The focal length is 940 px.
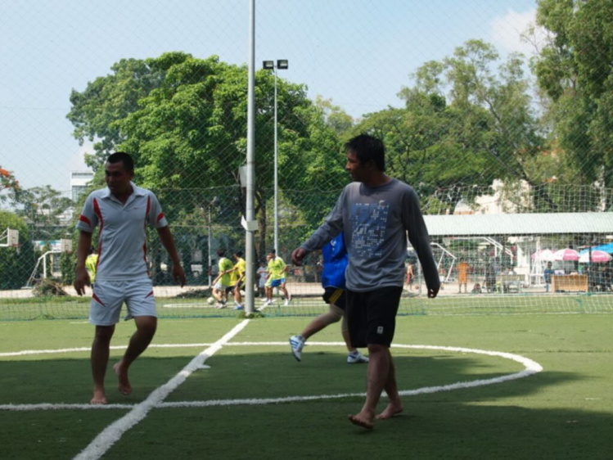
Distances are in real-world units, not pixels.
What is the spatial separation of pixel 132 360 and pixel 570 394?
3333mm

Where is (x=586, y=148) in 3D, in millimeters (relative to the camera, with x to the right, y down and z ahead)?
(9145, -2661, 30590)

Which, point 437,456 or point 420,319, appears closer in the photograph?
point 437,456

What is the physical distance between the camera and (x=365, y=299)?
19.6 feet

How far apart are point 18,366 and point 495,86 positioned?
48713 millimetres

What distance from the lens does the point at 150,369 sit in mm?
9180

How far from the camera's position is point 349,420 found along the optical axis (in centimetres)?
553

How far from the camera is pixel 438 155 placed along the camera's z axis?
173 ft

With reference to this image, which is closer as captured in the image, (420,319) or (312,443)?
(312,443)

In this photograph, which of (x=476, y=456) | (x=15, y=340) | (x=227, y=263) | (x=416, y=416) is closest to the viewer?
(x=476, y=456)

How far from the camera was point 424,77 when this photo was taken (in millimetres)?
60247

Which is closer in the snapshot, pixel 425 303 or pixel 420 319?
pixel 420 319

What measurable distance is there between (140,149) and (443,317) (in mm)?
23650

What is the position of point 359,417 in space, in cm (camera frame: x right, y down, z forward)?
(31, 109, 545)

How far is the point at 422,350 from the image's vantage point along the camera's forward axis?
11.1m

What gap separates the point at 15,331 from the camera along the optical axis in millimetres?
16393

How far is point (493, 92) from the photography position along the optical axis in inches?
2150

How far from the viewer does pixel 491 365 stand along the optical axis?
9.20m

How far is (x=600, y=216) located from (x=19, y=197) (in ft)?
58.0

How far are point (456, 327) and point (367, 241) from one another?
9978 millimetres

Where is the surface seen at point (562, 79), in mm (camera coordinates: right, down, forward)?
(10507, -6160, 38402)

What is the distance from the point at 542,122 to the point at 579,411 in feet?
144

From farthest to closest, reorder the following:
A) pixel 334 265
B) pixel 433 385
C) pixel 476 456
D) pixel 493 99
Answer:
pixel 493 99 → pixel 334 265 → pixel 433 385 → pixel 476 456
